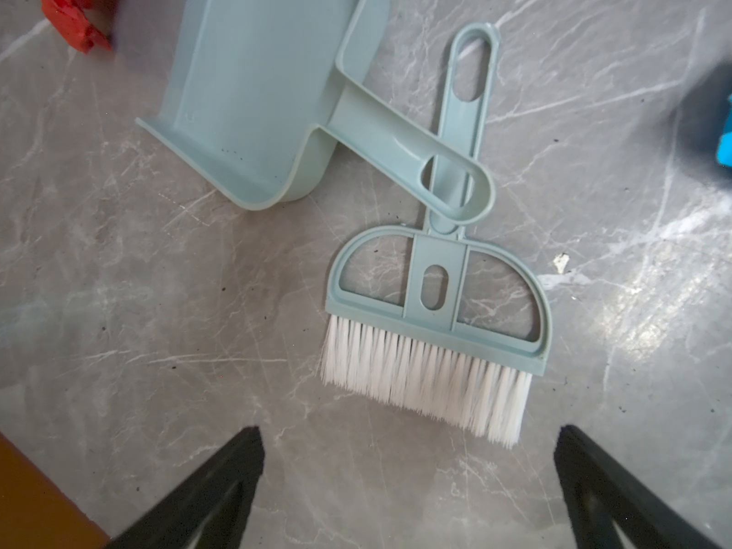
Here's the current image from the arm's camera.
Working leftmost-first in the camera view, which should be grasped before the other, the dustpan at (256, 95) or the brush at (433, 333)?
The dustpan.
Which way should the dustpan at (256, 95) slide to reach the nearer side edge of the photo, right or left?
Left.
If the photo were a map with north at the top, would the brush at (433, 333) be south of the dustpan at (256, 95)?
Yes.
